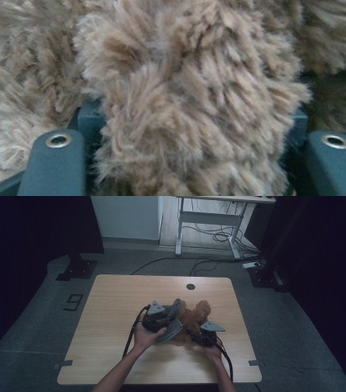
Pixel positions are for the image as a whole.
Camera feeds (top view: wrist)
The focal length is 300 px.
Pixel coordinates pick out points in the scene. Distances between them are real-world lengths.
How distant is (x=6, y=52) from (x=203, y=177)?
0.249 feet

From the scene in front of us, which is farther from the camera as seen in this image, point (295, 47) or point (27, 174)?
point (295, 47)

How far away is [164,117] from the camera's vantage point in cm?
7.1

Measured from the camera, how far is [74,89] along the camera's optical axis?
0.304ft

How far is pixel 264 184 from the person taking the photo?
74mm

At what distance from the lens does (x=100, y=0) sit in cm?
7.6

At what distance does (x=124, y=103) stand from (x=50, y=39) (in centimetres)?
3.7

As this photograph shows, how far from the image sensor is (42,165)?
6.4 cm

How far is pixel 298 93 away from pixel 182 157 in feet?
0.106

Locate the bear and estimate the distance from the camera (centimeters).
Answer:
(192, 11), 7.0 centimeters

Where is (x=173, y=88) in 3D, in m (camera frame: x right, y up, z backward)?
(0.000, 0.002, -0.073)

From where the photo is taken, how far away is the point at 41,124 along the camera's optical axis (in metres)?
0.094

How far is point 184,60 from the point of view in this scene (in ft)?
0.235

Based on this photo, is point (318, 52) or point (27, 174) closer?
point (27, 174)

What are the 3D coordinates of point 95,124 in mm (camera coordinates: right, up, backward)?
(-20, -7, -78)

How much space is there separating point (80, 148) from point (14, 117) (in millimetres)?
42

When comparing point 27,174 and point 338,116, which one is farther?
point 338,116

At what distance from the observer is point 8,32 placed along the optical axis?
95 millimetres
